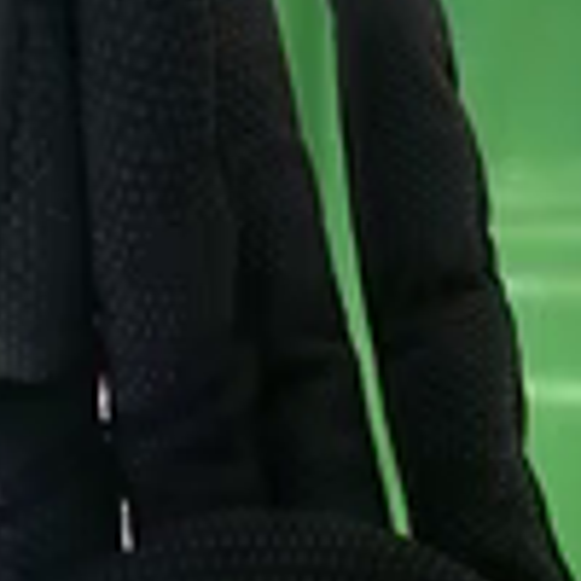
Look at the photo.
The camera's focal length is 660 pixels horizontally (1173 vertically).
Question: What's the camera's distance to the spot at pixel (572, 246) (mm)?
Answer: Around 1171 millimeters

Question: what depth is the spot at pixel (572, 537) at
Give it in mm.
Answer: Around 1240 millimeters

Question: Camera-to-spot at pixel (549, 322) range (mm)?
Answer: Around 1206 millimeters

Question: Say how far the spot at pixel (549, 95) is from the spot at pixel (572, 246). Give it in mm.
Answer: Around 157 millimeters

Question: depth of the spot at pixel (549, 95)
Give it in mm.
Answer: Around 1157 millimeters

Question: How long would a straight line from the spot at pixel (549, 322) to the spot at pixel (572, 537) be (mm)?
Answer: Around 234 millimeters

